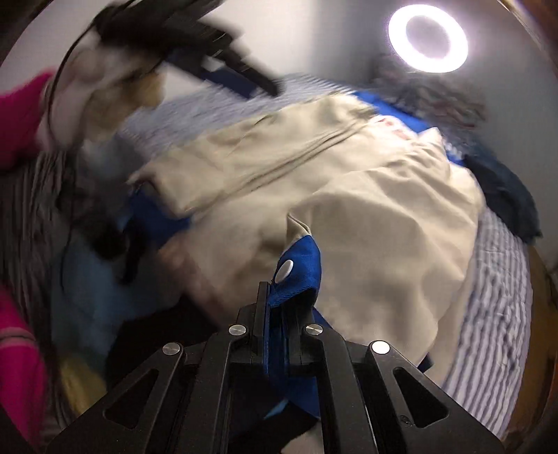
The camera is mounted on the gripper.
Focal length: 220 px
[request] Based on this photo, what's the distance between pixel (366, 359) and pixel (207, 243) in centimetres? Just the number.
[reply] 15.7
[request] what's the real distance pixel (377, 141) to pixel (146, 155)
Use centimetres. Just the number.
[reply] 40.2
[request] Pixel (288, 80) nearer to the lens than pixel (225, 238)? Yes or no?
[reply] No.
